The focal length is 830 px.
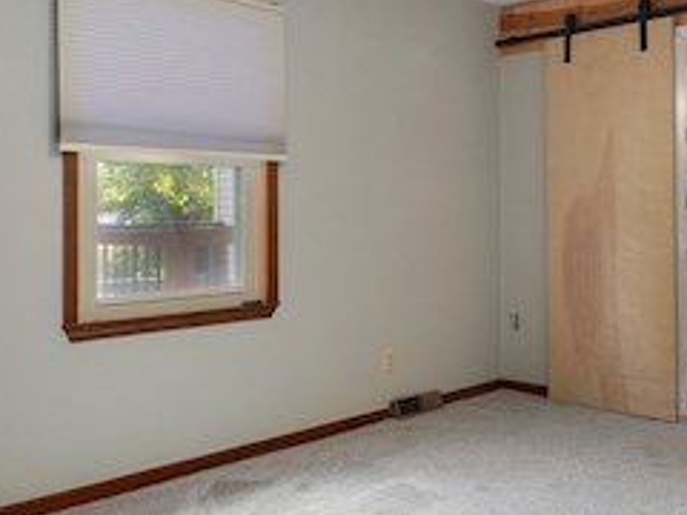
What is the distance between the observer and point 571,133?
503cm

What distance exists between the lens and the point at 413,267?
4864 millimetres

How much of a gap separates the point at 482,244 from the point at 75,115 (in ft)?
9.40

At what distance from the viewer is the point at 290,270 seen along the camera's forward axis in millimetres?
4205

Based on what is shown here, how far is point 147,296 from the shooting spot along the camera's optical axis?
370cm

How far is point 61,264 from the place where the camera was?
11.0 feet

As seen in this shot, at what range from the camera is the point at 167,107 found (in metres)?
3.63

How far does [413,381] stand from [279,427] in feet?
3.37

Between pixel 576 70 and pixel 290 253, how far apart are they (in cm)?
217

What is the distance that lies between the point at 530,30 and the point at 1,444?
12.6ft

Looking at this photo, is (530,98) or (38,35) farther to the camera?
(530,98)

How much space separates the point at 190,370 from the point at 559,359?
2444 mm

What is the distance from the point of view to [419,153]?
4874mm

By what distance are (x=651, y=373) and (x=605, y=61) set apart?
6.00ft

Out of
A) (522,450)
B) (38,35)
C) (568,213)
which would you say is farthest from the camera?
(568,213)

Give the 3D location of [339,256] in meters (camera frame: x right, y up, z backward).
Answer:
(-0.02, 0.02, -4.45)

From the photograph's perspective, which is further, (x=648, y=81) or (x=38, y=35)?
(x=648, y=81)

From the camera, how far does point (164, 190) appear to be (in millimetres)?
3756

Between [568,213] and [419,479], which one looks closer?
[419,479]

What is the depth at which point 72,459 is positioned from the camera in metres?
3.42

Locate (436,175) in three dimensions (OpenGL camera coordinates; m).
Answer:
(0.56, 0.51, -4.99)

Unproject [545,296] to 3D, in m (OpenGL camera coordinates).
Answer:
(1.27, -0.23, -5.26)

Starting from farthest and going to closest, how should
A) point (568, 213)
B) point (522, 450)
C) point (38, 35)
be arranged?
point (568, 213) → point (522, 450) → point (38, 35)
